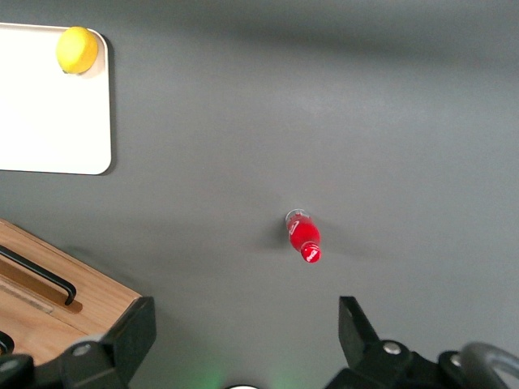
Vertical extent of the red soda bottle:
18.3cm
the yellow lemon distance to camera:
52.8cm
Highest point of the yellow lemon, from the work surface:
4.6cm
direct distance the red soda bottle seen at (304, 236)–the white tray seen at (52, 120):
52.0cm
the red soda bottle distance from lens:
50.2cm
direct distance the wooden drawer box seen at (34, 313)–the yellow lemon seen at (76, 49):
45.8cm
